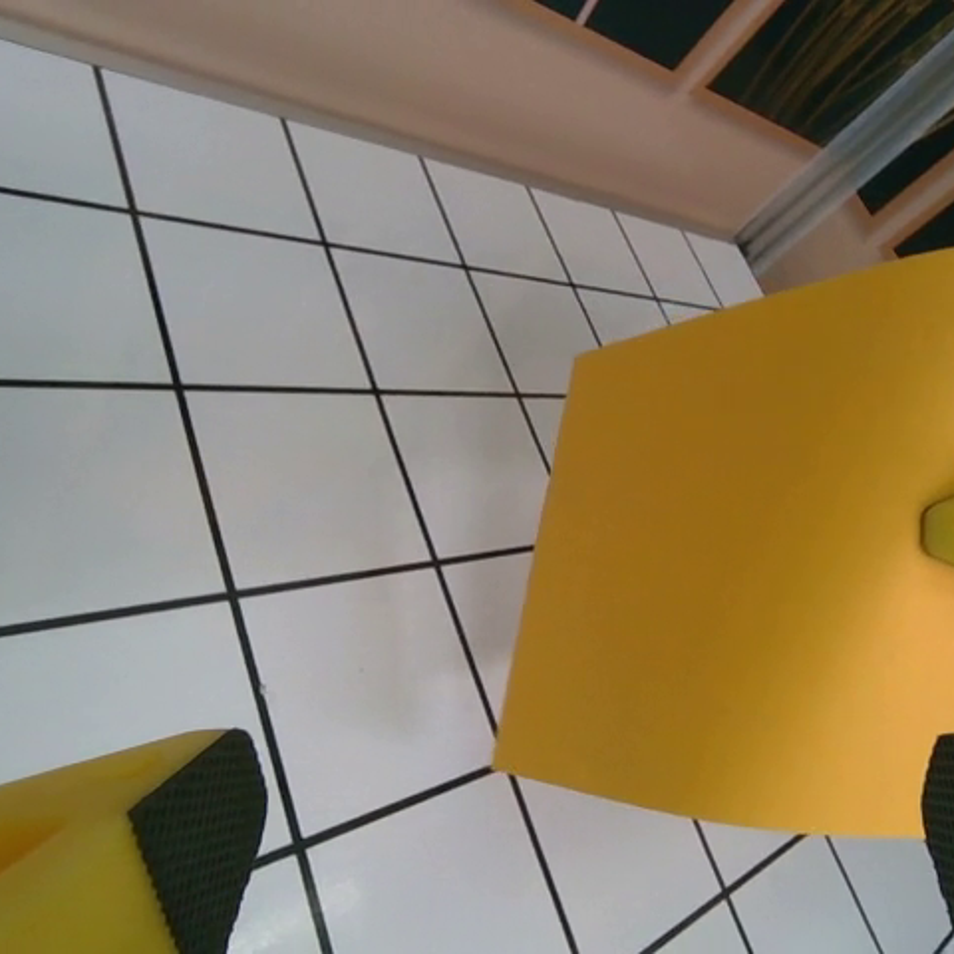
1. How far is the paper at (748, 650) in front of your fingers, counting only the direction they point? (in inches) Answer in a sentence.
The axial distance from the jaws to the paper at (748, 650) is 5.2 inches.
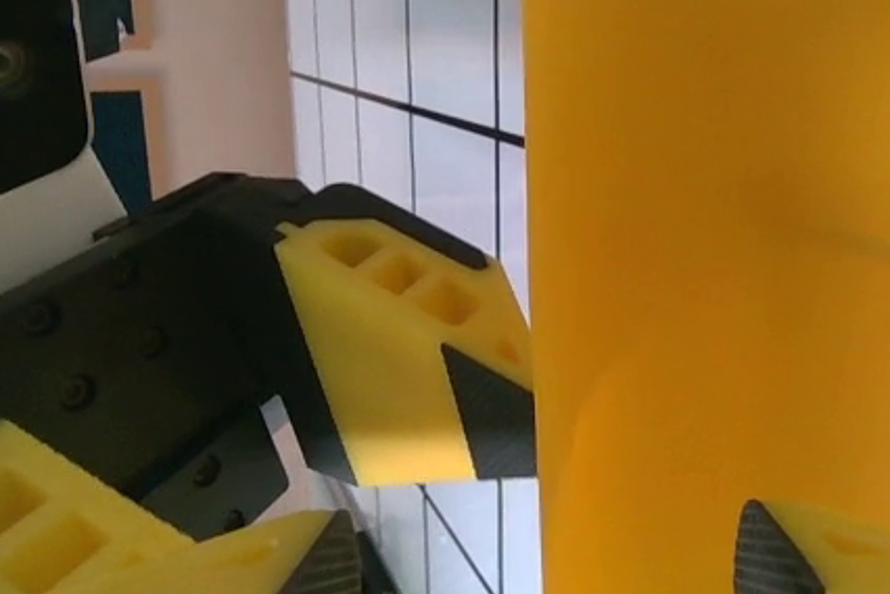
2. How far is the paper at (868, 155) in front of your fingers, counting only the direction they point? (in inches) Answer in a sentence.
The axial distance from the jaws to the paper at (868, 155) is 2.8 inches.
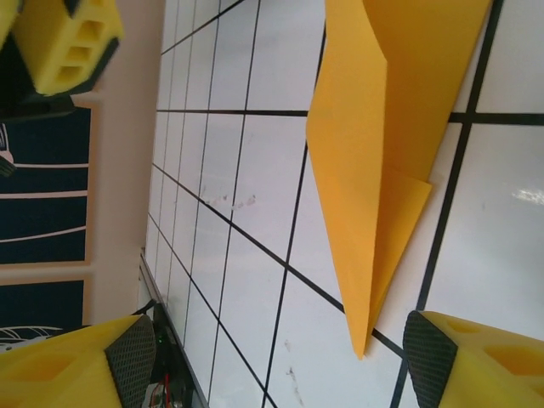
3. How far is the paper at (397, 54) in front of your fingers, counting only the direction they point? (in inches) Answer in a sentence.
The axial distance from the jaws to the paper at (397, 54) is 3.5 inches.
